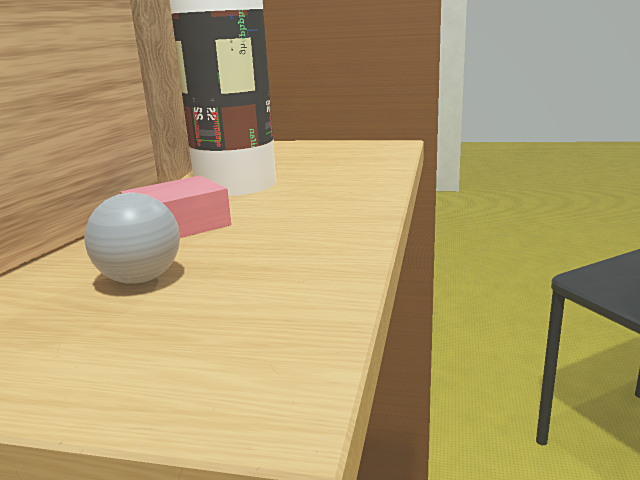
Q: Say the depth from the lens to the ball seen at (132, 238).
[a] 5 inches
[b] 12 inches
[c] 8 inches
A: [b] 12 inches
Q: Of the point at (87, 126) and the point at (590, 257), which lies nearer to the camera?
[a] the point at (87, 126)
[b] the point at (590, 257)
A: [a] the point at (87, 126)
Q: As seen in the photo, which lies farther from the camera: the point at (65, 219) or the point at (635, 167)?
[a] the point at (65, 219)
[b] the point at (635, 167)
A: [b] the point at (635, 167)
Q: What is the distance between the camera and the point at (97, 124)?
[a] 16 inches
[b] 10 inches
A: [a] 16 inches
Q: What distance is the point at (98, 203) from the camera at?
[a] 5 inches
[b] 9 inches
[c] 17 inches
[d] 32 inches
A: [c] 17 inches
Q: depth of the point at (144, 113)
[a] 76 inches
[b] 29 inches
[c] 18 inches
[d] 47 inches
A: [c] 18 inches
